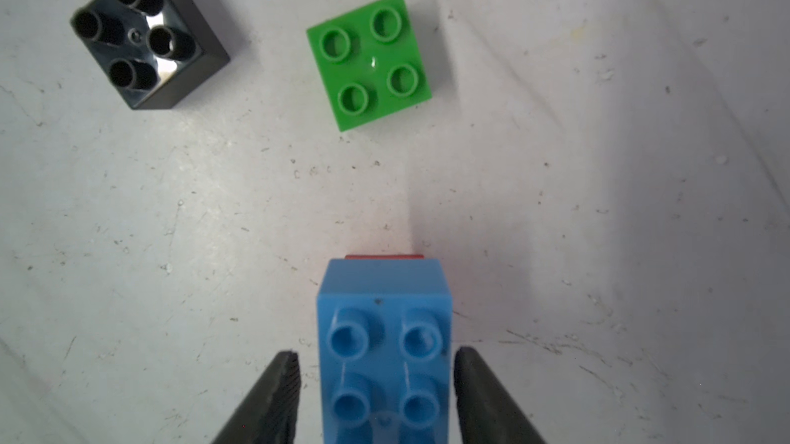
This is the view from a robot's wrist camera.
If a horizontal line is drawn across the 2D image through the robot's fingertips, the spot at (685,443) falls below it.
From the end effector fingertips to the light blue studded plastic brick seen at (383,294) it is 2.7 cm.
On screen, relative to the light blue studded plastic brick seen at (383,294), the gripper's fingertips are lower.
